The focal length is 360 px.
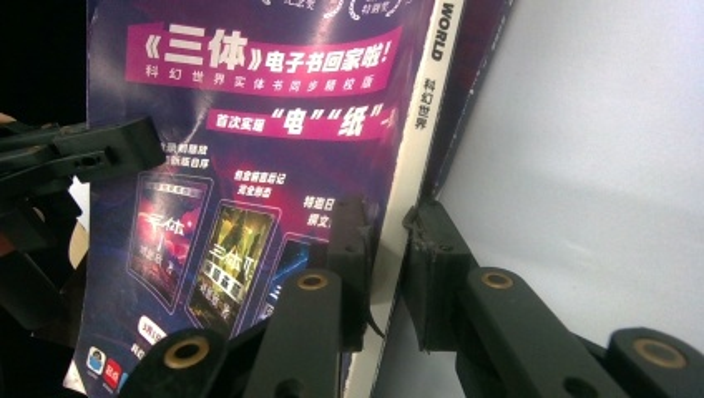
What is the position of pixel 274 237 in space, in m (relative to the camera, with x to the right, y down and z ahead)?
(-0.033, 0.016, 0.154)

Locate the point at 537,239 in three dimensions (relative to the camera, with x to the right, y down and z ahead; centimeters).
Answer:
(5.6, 1.2, 10.9)

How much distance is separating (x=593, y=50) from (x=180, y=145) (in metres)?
0.17

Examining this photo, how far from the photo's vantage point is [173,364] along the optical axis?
0.171ft

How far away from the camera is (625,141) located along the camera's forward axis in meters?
0.10

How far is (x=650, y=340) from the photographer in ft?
0.18

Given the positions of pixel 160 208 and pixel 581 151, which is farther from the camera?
pixel 160 208

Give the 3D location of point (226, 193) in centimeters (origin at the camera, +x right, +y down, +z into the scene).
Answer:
(-5.8, -0.3, 16.8)

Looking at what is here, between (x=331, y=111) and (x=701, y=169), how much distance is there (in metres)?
0.12

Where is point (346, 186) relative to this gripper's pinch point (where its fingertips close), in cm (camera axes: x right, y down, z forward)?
(-1.1, -1.1, 2.1)

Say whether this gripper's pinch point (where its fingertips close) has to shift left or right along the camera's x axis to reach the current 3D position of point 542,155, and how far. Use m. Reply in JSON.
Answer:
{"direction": "right", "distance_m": 0.052}

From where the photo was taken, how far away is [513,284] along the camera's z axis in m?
0.07

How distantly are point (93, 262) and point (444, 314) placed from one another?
204 mm

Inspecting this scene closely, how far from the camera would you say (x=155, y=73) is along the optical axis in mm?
174

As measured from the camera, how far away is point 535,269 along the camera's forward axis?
0.11 metres

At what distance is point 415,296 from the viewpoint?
0.08 m

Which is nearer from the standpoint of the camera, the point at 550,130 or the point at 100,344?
the point at 550,130

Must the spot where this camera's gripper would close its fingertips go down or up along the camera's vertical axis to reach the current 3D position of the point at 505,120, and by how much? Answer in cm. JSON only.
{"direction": "up", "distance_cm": 3.4}

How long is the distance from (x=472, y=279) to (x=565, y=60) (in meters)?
0.09

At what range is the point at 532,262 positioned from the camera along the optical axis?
0.11 metres

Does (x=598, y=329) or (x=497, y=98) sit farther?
(x=497, y=98)

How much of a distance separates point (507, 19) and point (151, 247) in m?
0.19

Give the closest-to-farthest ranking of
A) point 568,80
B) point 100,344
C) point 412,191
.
point 412,191
point 568,80
point 100,344

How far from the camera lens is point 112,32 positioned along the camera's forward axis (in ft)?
0.56

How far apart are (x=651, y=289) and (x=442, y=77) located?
0.08m

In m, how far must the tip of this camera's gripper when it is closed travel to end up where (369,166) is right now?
0.02

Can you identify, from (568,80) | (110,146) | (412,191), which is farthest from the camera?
(110,146)
